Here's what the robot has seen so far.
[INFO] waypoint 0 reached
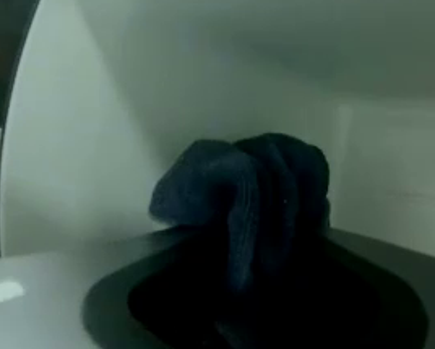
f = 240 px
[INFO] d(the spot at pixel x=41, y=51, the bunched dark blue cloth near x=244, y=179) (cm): 8.5
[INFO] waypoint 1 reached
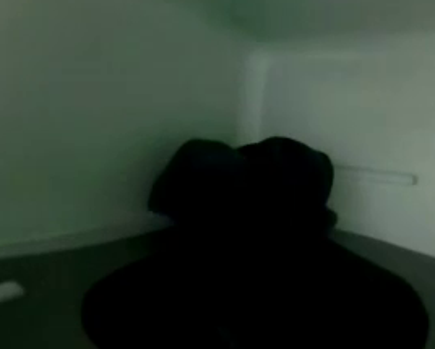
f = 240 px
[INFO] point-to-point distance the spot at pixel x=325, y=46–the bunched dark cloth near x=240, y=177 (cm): 8.4
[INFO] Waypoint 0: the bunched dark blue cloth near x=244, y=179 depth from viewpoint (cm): 9.5
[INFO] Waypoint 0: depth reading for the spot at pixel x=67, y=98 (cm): 7.8
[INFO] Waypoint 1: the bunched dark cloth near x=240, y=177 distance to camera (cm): 9.7
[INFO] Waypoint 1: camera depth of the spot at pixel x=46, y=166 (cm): 7.9
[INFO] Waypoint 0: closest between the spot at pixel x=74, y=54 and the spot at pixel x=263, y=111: spot at pixel x=74, y=54
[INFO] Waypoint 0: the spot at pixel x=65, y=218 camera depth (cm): 8.8
